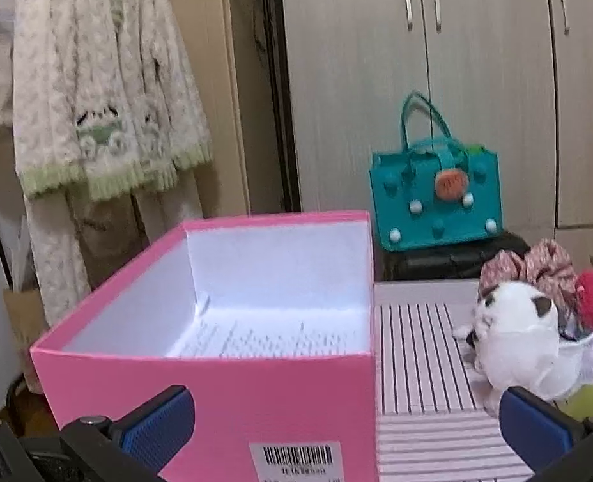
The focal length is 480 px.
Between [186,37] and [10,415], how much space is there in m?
1.269

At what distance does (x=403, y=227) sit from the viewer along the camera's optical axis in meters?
1.033

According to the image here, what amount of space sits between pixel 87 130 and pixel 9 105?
0.367 meters

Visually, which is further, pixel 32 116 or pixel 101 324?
pixel 32 116

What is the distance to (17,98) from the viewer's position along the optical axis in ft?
2.501

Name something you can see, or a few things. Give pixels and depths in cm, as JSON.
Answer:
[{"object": "striped table", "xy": [433, 454], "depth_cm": 27.9}, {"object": "white panda plush", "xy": [516, 332], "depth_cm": 30.8}, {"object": "open pink box", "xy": [222, 396], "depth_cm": 22.6}]

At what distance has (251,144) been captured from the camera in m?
1.343

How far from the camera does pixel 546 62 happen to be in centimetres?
104.2

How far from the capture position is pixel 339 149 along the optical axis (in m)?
1.165

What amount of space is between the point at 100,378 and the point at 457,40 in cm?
111.6

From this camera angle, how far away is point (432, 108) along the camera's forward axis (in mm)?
1104

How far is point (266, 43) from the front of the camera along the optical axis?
137.9 centimetres

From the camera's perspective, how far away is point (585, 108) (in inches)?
41.73

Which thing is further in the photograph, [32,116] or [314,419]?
[32,116]

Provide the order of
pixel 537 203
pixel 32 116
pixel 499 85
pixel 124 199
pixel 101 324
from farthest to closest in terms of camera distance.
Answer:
pixel 124 199, pixel 537 203, pixel 499 85, pixel 32 116, pixel 101 324

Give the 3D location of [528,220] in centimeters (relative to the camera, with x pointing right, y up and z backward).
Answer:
(61.4, 6.4, -116.8)

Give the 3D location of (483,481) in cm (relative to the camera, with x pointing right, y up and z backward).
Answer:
(11.2, -14.5, -24.7)

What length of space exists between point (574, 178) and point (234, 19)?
3.360 feet
